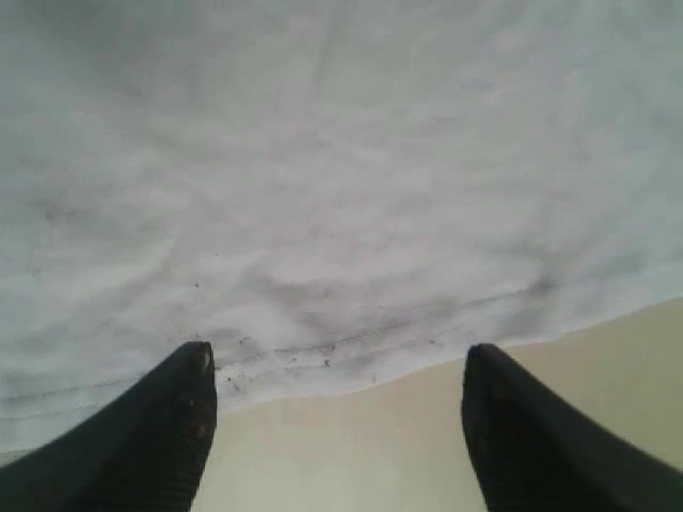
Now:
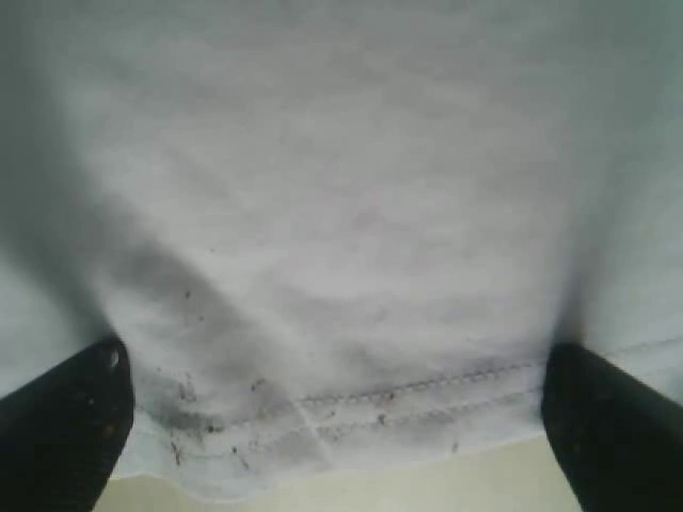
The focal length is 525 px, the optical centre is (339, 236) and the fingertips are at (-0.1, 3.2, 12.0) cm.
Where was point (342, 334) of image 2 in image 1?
[302, 307]
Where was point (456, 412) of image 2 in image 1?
[374, 355]
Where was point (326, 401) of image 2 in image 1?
[290, 352]
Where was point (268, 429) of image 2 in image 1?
[251, 368]
